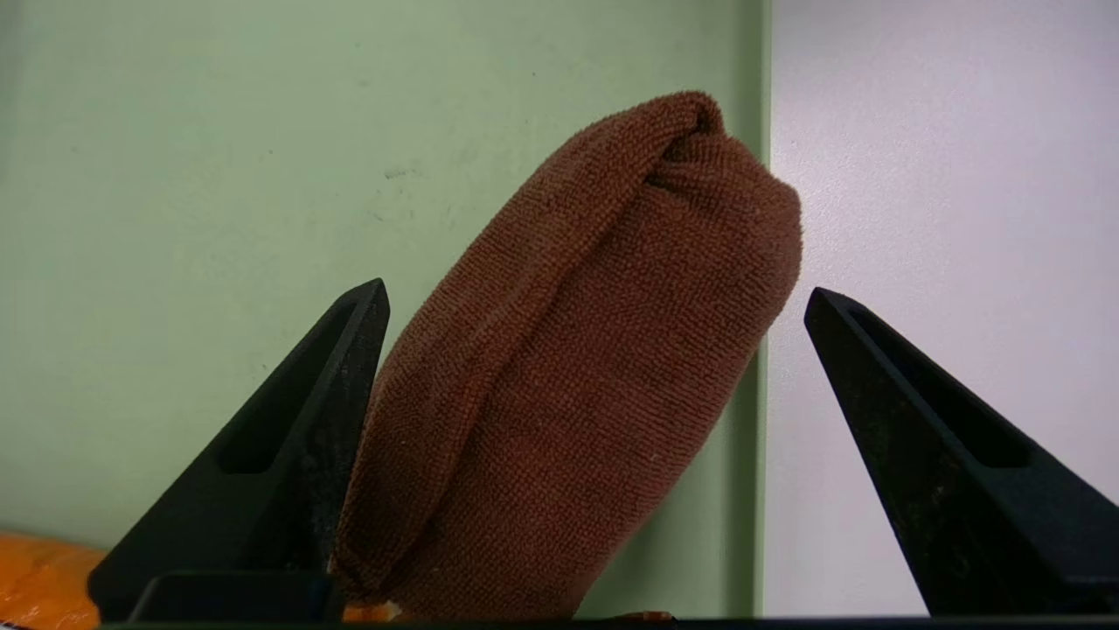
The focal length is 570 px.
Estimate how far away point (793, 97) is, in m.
0.18
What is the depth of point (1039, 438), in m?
0.18
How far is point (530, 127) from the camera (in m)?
0.18
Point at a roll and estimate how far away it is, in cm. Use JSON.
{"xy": [567, 368], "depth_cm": 11.0}
